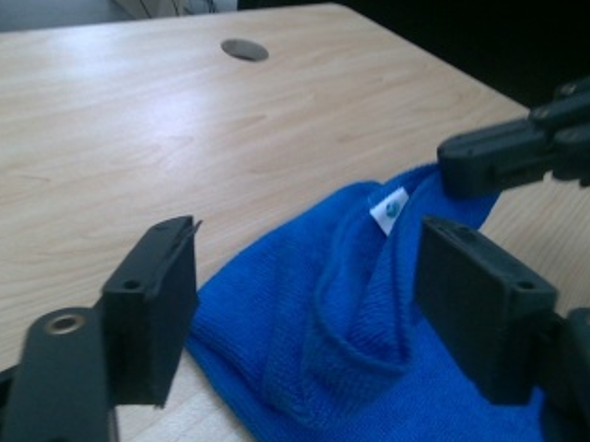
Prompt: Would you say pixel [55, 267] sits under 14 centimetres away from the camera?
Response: Nope.

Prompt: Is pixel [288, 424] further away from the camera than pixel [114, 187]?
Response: Nope.

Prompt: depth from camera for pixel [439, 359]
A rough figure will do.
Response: Approximately 21 centimetres.

